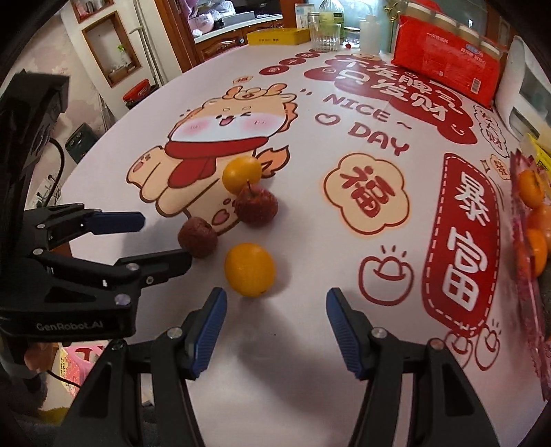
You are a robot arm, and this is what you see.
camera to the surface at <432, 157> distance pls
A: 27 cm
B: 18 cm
B
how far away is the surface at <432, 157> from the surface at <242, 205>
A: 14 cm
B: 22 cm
B
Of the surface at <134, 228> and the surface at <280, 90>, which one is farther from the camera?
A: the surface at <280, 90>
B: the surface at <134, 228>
A
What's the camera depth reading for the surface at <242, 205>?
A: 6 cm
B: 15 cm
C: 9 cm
B
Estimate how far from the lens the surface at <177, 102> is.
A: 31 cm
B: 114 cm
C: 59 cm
A
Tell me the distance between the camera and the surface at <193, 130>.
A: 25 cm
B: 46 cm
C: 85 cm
A
